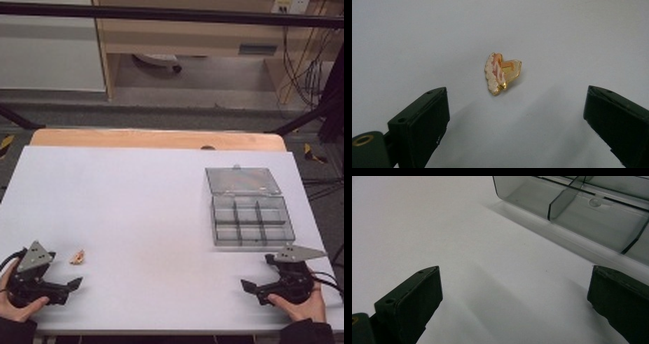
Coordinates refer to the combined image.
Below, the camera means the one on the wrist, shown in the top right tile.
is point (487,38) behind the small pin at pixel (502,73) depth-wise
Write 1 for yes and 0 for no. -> 1
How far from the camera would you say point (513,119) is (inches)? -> Somewhere near 4.5 in.
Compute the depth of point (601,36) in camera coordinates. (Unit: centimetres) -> Maybe 16.1 cm.
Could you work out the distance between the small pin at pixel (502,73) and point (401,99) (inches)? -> ~3.2 in
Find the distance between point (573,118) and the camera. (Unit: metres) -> 0.116 m.
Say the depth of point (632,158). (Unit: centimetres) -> Its depth is about 6.4 cm.
